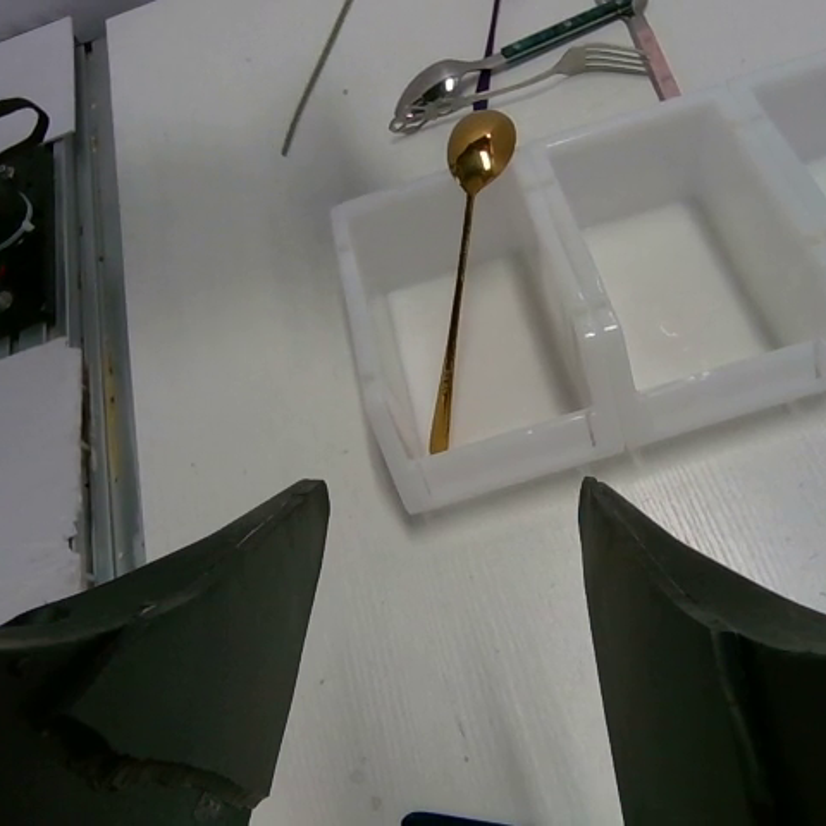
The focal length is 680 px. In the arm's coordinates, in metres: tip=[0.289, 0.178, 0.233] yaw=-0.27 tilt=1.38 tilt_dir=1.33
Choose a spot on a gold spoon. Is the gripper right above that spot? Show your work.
Gold spoon: pixel (482, 138)
Where the gripper would land: (533, 660)
Offset right in the picture ≈ -0.013 m
Offset up in the picture ≈ 0.271 m
Picture right, in the arm's axes = (cos(yaw), sin(yaw)) = (cos(-0.27), sin(-0.27)) = (0.964, -0.267)
Picture up, in the arm's axes = (-sin(yaw), cos(yaw)) = (0.267, 0.964)
Move = offset right × picture right + offset up × picture up = -0.013 × (0.964, -0.267) + 0.271 × (0.267, 0.964) = (0.060, 0.265) m
Target = tip + move = (0.289, 0.178) + (0.060, 0.265) = (0.349, 0.443) m
Distance to move = √(0.060² + 0.265²) = 0.272 m
Lined up (within 0.02 m)? 0.272 ≥ 0.02, so no
